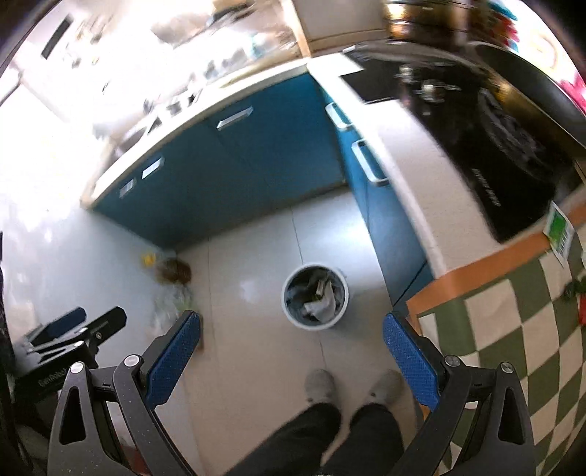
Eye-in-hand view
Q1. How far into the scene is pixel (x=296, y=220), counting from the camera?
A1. 130.0cm.

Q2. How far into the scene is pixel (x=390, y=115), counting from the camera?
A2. 35.0cm.

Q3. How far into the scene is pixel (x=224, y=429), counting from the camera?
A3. 93.7cm.

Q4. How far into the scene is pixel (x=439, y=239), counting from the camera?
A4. 24.6cm.

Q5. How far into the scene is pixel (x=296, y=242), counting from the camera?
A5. 124.5cm.

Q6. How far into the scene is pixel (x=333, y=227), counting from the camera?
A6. 120.3cm.

